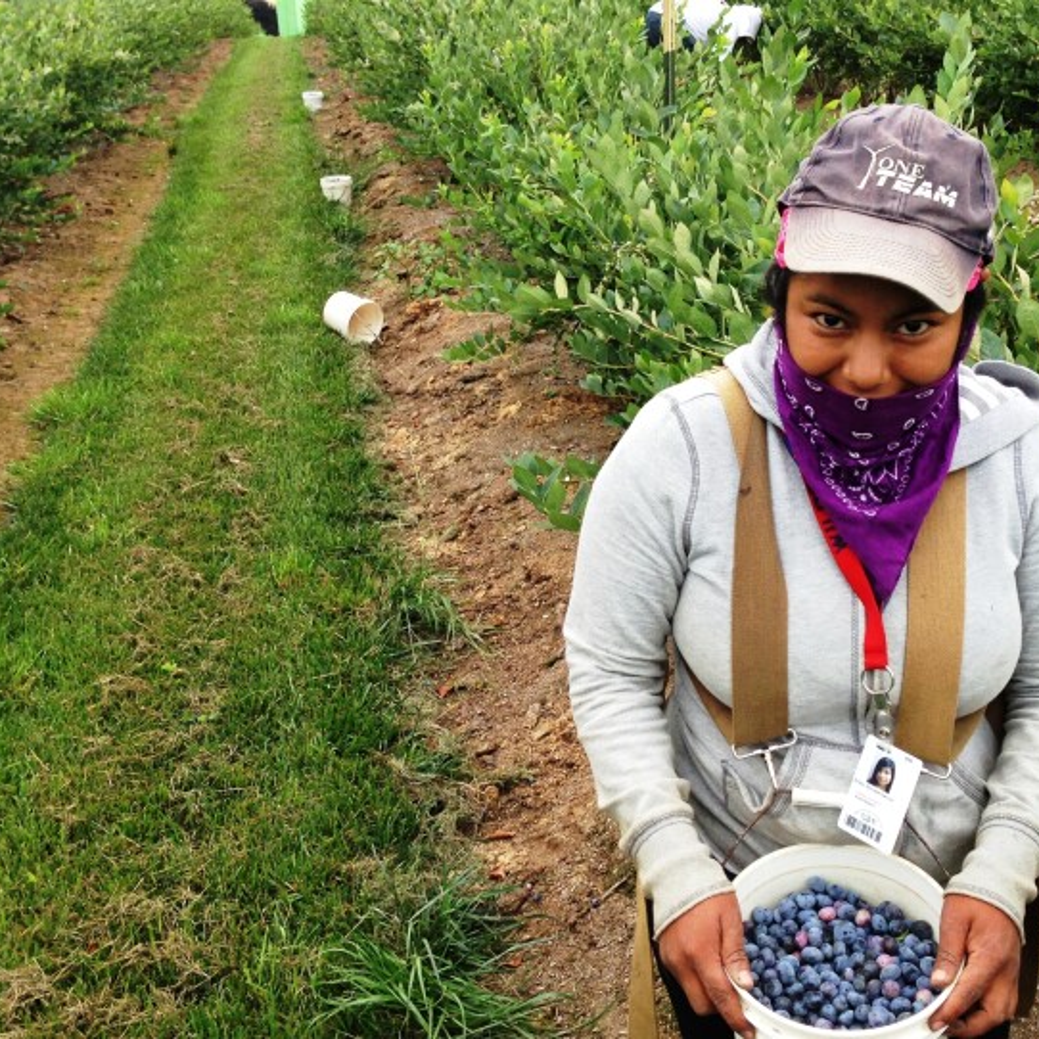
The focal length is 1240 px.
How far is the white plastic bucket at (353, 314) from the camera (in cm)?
717.6
